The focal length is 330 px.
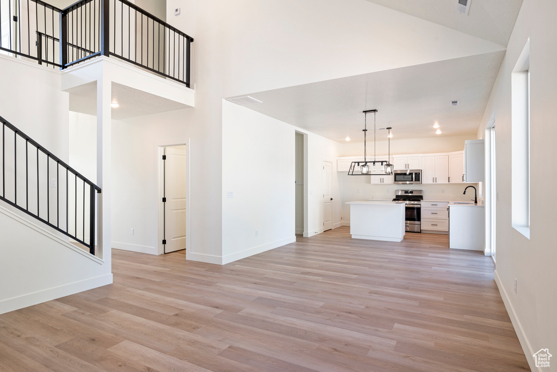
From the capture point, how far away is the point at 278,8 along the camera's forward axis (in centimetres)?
463

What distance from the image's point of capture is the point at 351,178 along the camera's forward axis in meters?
10.2

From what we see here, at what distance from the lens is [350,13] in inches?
161

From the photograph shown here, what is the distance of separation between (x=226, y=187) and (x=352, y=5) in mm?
3138

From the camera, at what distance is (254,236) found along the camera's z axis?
5.97 meters

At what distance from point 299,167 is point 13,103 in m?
5.93

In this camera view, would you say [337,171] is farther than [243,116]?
Yes

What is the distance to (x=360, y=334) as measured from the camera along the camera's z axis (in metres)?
2.71

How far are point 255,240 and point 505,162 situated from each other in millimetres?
4019

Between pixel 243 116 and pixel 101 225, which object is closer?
pixel 101 225

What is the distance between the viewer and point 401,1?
348 centimetres

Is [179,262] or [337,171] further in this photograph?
[337,171]

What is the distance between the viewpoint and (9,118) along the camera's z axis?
4.20 meters

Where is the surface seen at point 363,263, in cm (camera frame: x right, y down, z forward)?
(137, 125, 524)

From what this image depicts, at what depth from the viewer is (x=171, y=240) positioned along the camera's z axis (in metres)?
6.22

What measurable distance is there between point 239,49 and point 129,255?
4.02 metres

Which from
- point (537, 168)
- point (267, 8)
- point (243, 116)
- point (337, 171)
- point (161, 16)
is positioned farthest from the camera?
point (337, 171)

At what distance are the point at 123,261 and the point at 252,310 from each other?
311 cm

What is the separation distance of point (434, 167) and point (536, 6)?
710 centimetres

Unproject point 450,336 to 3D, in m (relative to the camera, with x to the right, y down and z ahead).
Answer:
(1.40, 1.23, 2.65)

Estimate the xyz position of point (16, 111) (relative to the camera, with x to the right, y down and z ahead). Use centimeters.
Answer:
(-342, -97, 426)

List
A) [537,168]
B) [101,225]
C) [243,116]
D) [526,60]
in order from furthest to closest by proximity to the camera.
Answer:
[243,116] > [101,225] > [526,60] > [537,168]

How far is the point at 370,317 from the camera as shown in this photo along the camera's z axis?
306 cm
